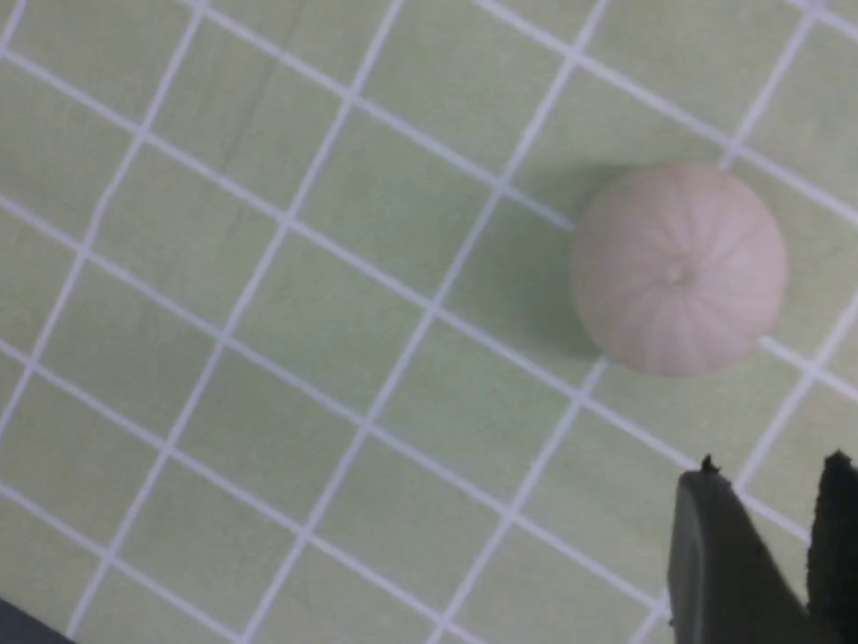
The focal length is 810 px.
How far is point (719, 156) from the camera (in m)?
0.22
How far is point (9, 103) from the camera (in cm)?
24.3
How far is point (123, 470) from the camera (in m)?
0.25
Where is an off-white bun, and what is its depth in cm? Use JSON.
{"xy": [677, 266], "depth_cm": 19.5}
